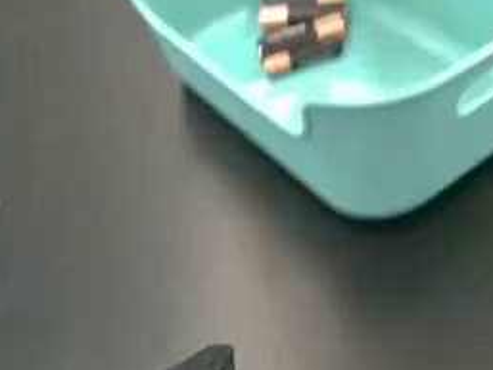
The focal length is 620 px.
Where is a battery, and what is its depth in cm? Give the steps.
Location: (288, 6)
Endpoints: (260, 12), (346, 2)
Size in the image = √((346 - 260)² + (12 - 2)²) = 87 px
Physical size ≈ 5.5 cm
Distance = focal length · physical size / size in the image = 620 · 5.5 / 87 = 39.2 cm
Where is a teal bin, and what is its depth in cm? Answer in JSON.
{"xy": [386, 119], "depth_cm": 22.9}
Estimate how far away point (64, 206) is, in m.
0.325
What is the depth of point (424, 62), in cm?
37.4
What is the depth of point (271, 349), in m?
0.264
